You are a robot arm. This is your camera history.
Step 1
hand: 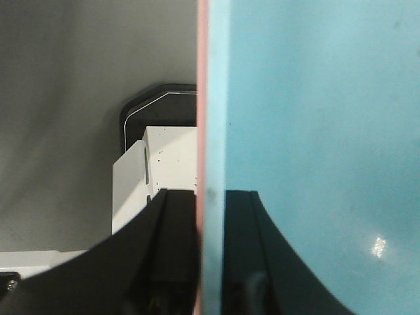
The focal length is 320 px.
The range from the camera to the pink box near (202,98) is 8.6 centimetres.
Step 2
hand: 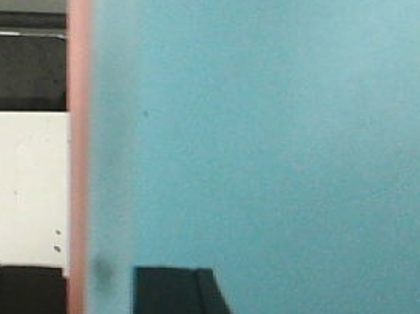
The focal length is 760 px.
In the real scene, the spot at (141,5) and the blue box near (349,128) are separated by 5.4 centimetres, point to point.
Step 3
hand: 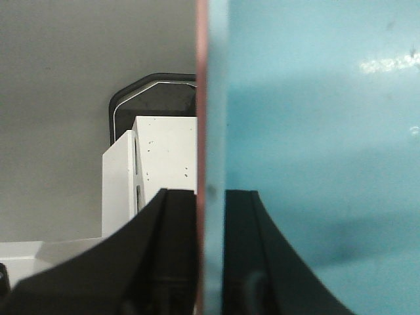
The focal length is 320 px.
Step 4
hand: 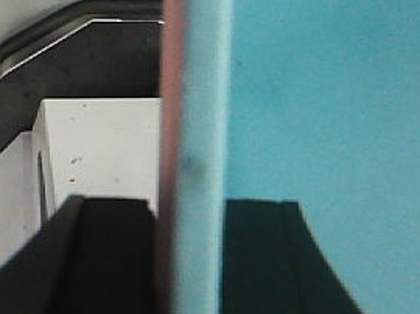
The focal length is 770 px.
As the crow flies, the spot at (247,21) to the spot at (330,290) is 7.8 centimetres.
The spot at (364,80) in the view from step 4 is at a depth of 16.8 centimetres.
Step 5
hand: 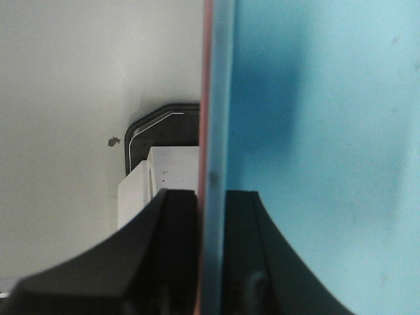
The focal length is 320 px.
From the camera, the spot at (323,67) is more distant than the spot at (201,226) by 6.7 centimetres.
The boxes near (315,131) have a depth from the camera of 16.2 centimetres.
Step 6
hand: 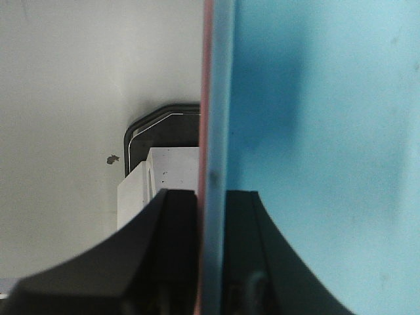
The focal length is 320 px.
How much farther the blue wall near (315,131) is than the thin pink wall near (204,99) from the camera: 5.3 centimetres.
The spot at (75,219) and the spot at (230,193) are 103.5 centimetres apart.
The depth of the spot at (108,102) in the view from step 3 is 101.7 centimetres.
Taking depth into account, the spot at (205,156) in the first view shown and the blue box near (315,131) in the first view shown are 10.7 centimetres apart.
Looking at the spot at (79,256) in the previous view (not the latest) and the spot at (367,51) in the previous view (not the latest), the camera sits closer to the spot at (79,256) in the previous view (not the latest).
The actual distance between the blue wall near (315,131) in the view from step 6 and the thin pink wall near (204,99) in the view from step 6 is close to 7.7 centimetres.
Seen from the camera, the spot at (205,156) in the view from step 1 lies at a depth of 8.7 centimetres.
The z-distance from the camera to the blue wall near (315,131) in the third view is 16.6 centimetres.
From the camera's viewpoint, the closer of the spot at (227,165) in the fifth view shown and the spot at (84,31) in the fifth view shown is the spot at (227,165) in the fifth view shown.
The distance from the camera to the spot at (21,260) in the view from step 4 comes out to 10.1 centimetres.
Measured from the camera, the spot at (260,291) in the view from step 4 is 9.7 centimetres away.
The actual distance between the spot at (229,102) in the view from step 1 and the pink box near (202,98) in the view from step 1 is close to 9.1 centimetres.
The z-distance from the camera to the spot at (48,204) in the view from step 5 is 98.9 centimetres.
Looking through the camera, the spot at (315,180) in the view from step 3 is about 17.0 centimetres away.
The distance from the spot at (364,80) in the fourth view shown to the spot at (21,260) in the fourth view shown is 9.4 centimetres.
